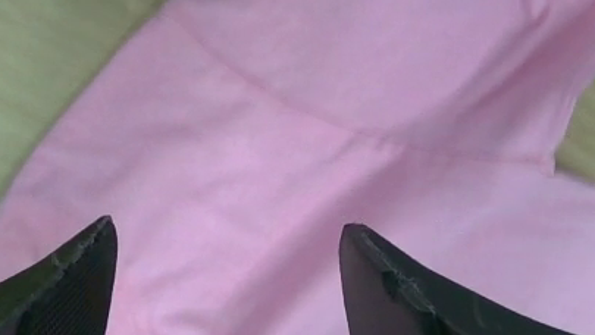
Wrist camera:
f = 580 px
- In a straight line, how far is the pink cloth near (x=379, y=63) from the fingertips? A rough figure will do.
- Estimated at 17 cm.
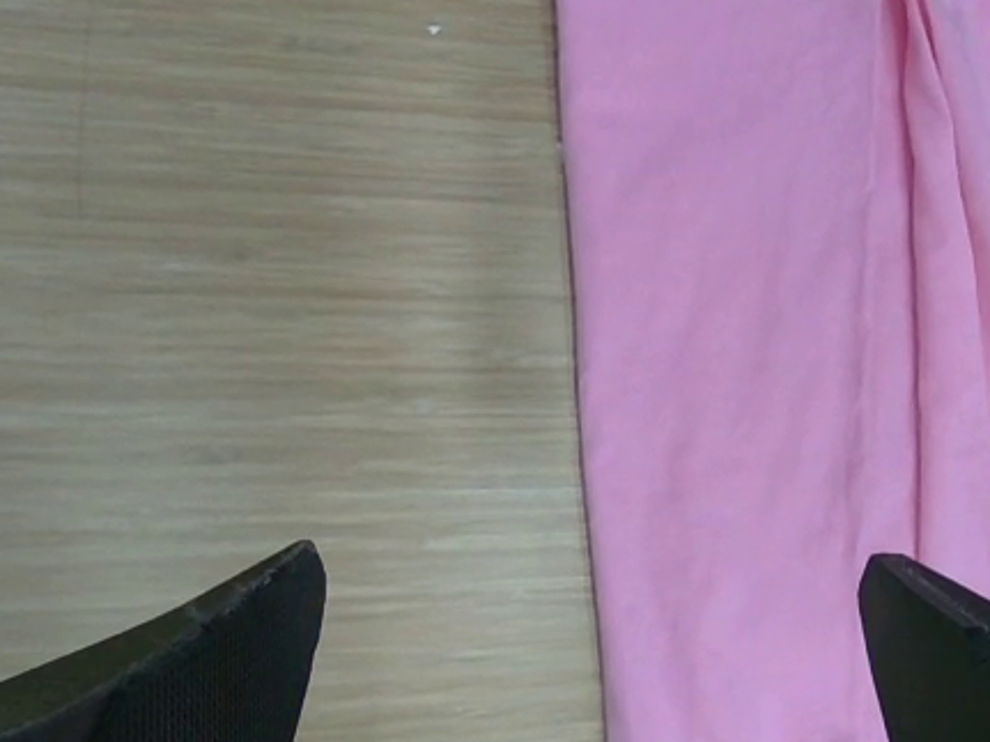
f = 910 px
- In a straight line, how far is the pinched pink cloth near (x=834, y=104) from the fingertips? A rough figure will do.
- Estimated at 26 cm.
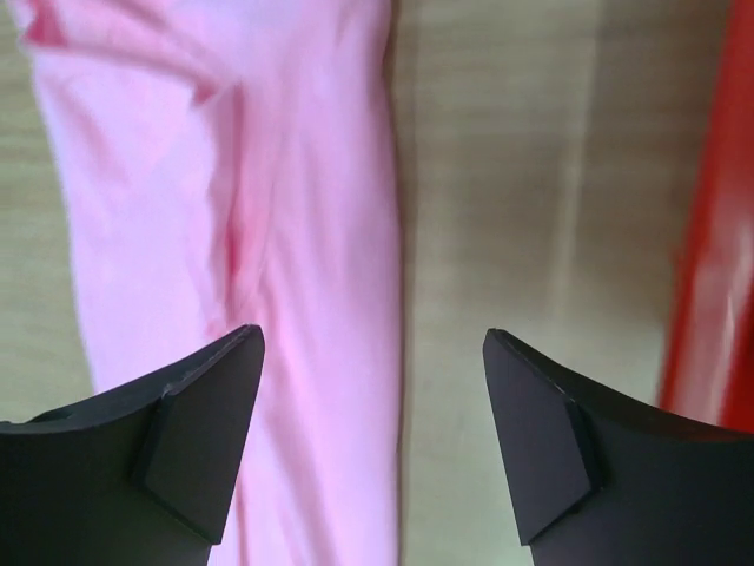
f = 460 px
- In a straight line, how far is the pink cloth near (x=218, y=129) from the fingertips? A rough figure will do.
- Estimated at 15 cm.
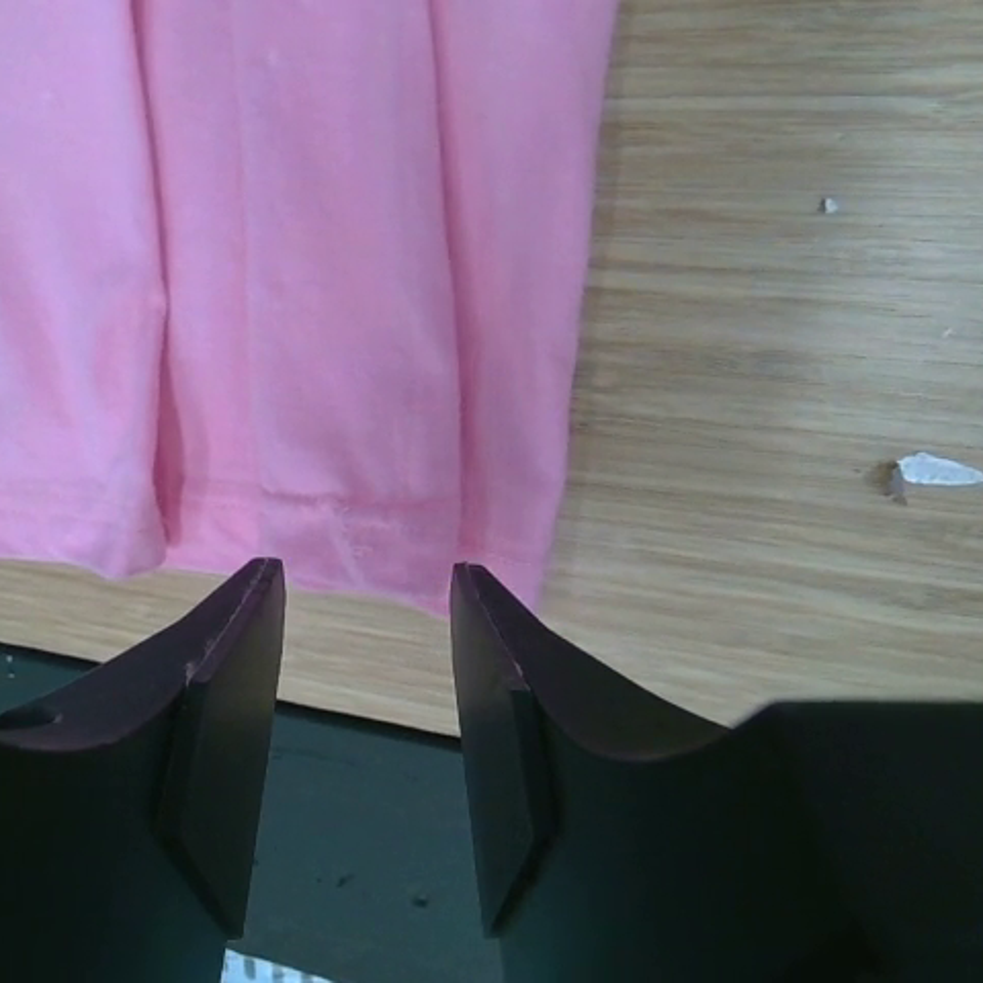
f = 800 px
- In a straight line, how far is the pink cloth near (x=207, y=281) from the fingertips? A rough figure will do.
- Estimated at 10 cm.
